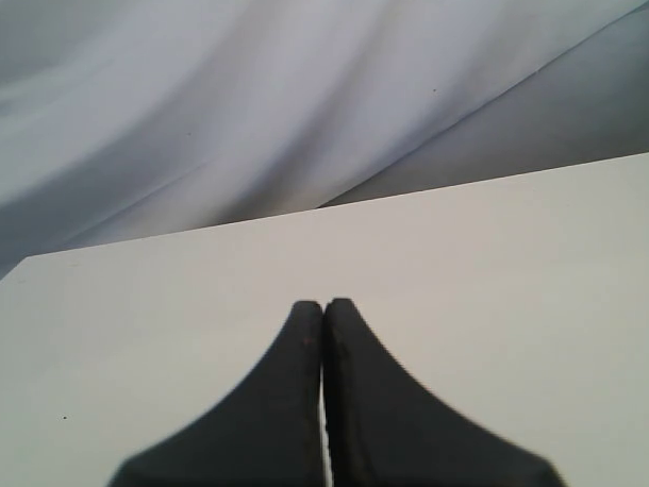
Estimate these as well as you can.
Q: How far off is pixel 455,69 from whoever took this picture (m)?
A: Its depth is about 0.886 m.
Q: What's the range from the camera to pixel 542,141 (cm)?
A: Depth: 96.4 cm.
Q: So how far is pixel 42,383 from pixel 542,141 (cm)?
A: ~87.0 cm
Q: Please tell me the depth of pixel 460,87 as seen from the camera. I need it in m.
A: That's 0.903 m.
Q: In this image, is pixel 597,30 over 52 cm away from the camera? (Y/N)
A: Y
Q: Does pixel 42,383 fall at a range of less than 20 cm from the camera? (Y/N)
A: N
